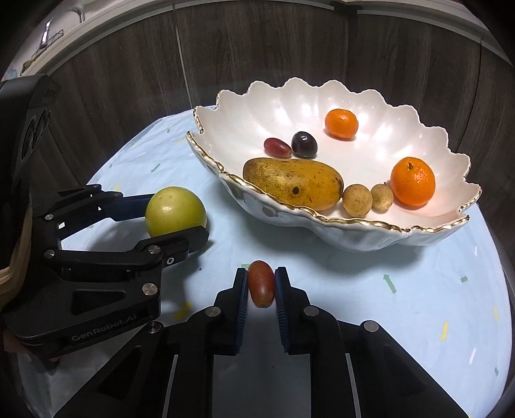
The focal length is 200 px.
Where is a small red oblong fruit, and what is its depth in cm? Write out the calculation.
Pixel: (277, 147)
Edges: (263, 145), (292, 151)
Apparent size = √((292 - 263)² + (151 - 145)²) = 30 px
Actual size ≈ 3.1 cm
Depth = focal length × actual size / apparent size = 200 × 3.1 / 30 = 20.7 cm
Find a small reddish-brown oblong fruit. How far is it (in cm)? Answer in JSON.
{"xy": [261, 284], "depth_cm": 11.3}
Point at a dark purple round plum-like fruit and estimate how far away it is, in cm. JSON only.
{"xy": [304, 145], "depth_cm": 18.8}
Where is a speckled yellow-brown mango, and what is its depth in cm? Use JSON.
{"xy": [291, 183], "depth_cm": 12.0}
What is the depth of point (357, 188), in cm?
13.1
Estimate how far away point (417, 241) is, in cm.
8.8
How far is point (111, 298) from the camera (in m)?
0.06
